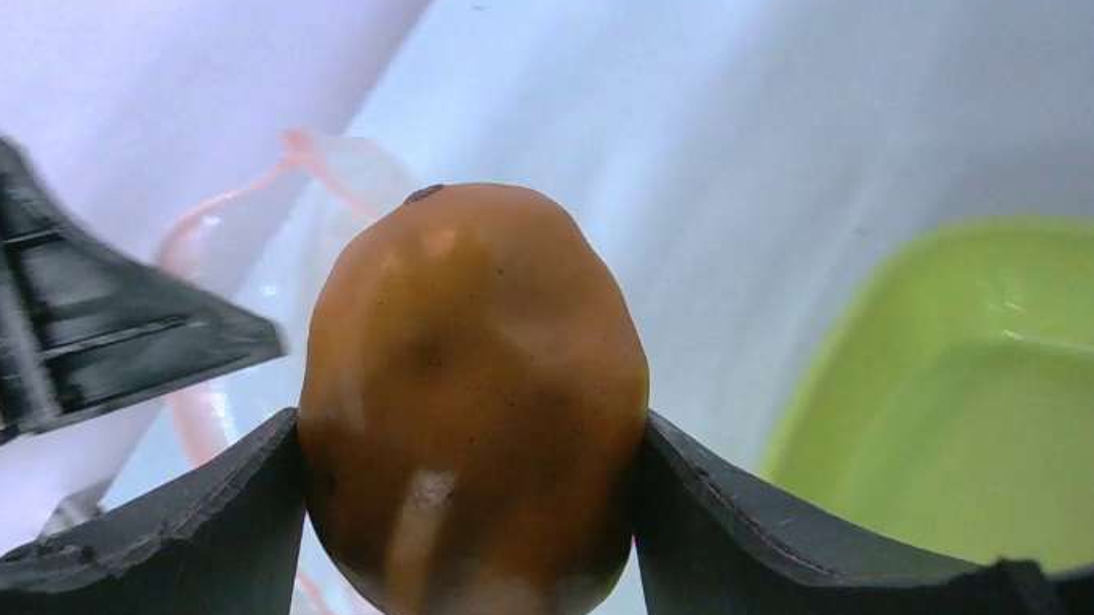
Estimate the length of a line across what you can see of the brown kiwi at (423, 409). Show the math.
True span ≈ 6.2 cm
Endpoints: (301, 394), (642, 438)
Span in pixels = √((642 − 301)² + (438 − 394)²) = 344 px
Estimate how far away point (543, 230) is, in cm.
11.7
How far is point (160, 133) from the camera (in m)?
0.65
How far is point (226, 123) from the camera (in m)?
0.70
